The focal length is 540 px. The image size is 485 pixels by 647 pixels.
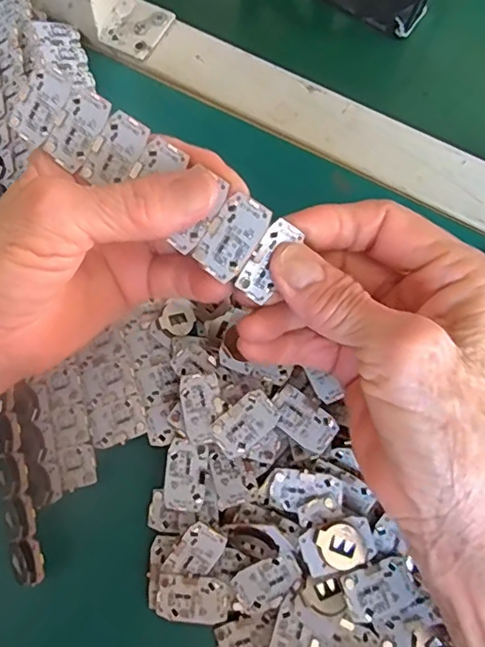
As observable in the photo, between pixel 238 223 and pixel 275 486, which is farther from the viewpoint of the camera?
pixel 275 486

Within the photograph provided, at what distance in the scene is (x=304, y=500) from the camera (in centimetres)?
24.0

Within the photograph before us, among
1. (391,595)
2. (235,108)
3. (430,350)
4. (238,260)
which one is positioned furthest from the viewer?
(235,108)

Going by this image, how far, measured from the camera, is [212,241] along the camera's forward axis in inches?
7.51

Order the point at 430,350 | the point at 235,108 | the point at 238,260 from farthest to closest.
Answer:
1. the point at 235,108
2. the point at 238,260
3. the point at 430,350

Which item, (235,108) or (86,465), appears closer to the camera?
(86,465)

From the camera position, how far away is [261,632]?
0.24 metres

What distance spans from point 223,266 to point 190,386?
0.07m

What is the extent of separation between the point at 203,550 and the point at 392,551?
0.255ft

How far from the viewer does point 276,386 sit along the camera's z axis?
0.25m

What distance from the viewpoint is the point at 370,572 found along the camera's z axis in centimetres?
23.4

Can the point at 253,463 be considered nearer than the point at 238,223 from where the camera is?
No

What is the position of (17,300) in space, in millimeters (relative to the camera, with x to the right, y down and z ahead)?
(-77, -8, 178)

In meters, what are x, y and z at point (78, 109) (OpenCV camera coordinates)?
(-0.061, -0.080, 0.191)

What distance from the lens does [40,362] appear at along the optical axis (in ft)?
0.67

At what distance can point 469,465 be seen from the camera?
169 millimetres

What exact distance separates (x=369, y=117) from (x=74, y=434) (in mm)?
238

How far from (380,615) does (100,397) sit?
0.472 feet

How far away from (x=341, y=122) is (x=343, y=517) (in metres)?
0.21

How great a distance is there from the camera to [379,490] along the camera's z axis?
20.0 centimetres

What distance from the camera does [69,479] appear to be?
0.791 ft

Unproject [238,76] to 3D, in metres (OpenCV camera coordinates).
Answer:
(-0.004, -0.149, 0.318)

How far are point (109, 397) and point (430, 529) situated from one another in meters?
0.14
